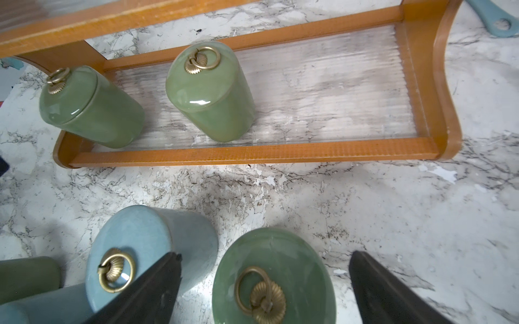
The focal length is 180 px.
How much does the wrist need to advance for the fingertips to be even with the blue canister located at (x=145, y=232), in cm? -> 3.6
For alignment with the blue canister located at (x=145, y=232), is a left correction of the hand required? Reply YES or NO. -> YES
